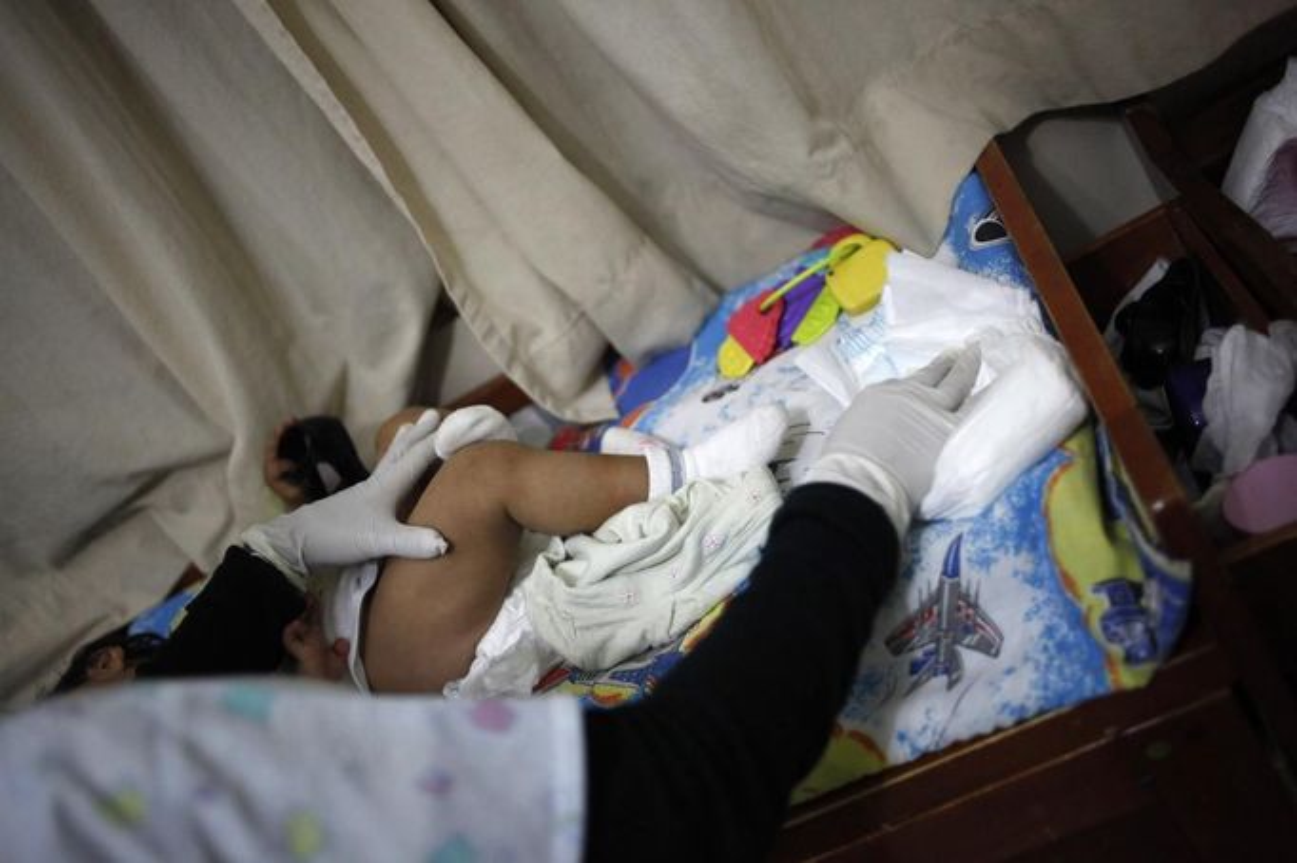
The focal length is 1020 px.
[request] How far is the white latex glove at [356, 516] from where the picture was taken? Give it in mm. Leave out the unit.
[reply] 881
